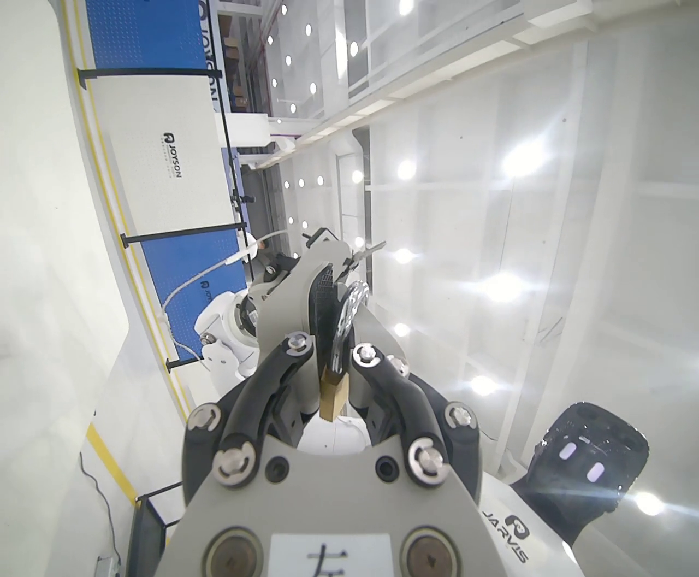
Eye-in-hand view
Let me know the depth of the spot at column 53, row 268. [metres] 0.3
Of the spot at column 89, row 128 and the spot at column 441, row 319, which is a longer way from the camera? spot at column 441, row 319
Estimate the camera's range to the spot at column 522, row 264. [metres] 7.1
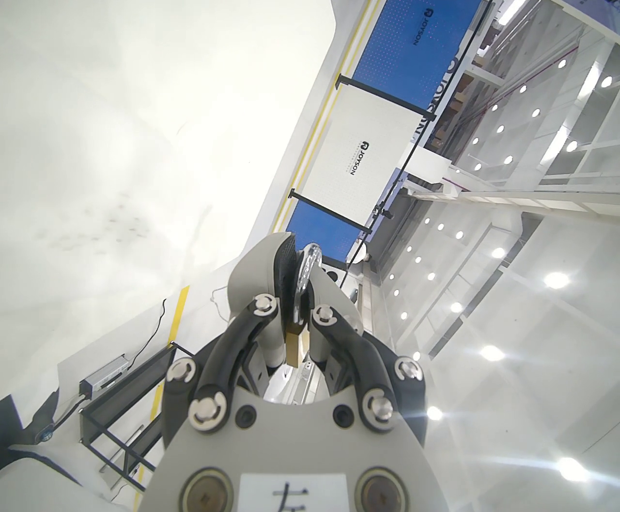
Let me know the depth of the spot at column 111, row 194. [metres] 0.2
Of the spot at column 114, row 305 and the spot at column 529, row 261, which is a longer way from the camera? spot at column 529, row 261
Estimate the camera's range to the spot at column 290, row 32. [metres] 0.3
